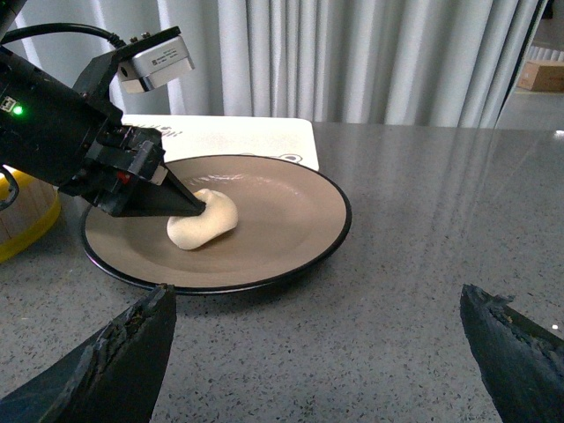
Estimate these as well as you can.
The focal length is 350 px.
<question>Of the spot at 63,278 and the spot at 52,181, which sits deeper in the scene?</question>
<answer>the spot at 63,278</answer>
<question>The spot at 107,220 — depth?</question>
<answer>289 mm</answer>
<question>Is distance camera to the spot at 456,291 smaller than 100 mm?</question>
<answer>nope</answer>
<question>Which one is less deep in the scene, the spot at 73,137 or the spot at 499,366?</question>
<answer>the spot at 499,366</answer>
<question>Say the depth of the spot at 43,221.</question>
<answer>350 mm</answer>
